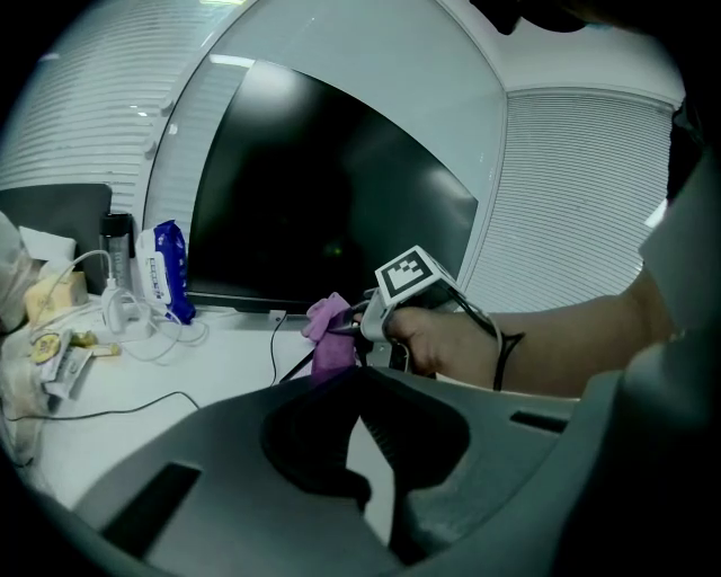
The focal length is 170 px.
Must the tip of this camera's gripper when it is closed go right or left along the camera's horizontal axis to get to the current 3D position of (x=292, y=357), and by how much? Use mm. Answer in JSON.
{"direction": "left", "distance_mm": 138}

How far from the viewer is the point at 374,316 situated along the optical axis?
179mm

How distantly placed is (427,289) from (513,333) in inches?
3.40

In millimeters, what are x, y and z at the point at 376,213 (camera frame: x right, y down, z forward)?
(27, -129, 283)

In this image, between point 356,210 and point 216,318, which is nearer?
point 356,210

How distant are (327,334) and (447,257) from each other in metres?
0.37

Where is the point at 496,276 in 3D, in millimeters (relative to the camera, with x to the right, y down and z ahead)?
(756, -58, 809)

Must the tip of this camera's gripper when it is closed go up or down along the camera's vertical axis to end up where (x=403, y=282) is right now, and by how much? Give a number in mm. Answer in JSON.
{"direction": "up", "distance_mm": 58}

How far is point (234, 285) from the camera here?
0.21m

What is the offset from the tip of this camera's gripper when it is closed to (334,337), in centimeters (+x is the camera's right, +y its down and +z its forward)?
(-5.0, 2.5, 14.4)

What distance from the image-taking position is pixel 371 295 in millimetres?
211

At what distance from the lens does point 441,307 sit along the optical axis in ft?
0.62

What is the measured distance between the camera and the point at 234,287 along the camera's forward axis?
210 millimetres

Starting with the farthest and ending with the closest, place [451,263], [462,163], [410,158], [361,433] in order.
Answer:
[462,163] > [451,263] > [410,158] > [361,433]

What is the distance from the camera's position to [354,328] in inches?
8.66

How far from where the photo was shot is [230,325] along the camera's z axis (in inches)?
12.12

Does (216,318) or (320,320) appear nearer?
(320,320)

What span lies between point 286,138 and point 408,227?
0.26 metres

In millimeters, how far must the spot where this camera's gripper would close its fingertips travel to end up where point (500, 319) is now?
120

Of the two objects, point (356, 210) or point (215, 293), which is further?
point (356, 210)

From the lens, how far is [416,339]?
16.6 centimetres

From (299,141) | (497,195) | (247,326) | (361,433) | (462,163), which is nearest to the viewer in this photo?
(299,141)

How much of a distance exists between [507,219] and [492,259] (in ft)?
0.83

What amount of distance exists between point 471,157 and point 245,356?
1086 mm

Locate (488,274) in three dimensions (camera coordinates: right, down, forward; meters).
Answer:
(0.728, -0.072, 0.844)

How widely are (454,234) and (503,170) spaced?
0.90 m

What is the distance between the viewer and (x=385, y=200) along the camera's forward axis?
0.28 m
